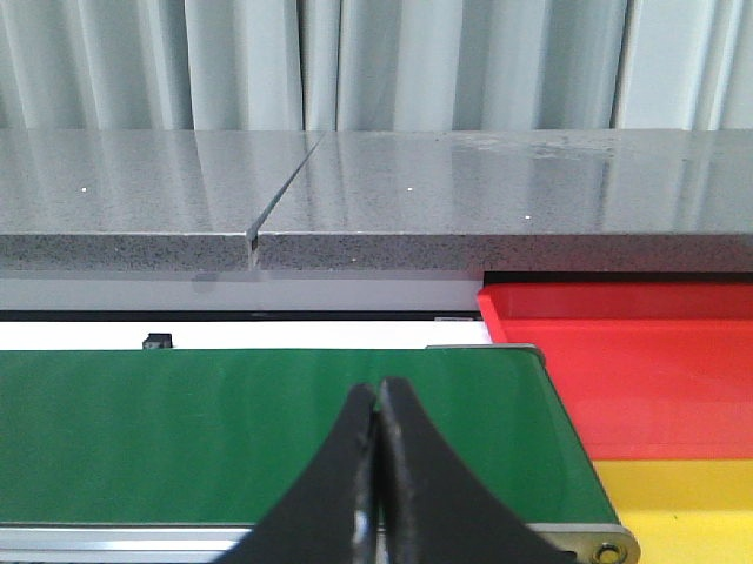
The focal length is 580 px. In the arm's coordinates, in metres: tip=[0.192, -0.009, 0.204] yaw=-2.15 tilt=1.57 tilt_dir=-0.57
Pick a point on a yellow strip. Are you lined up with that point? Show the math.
Yellow strip: at (686, 510)
Where the gripper would land if it went straight down: below the image
Error right in the image ~ 0.173 m
Error up in the image ~ 0.175 m
Image right, in the arm's axes = (cos(yaw), sin(yaw)) = (cos(-2.15), sin(-2.15)) = (-0.547, -0.837)
Image up, in the arm's axes = (-sin(yaw), cos(yaw)) = (0.837, -0.547)
Move = error right * image right + error up * image up = 0.173 * (-0.547, -0.837) + 0.175 * (0.837, -0.547) = (0.052, -0.241) m
New position = tip + move = (0.192, -0.009) + (0.052, -0.241) = (0.244, -0.250) m
Length of the move = sqrt(0.052**2 + (-0.241)**2) = 0.247 m
Lined up (within 0.02 m)? 0.247 >= 0.02, so no
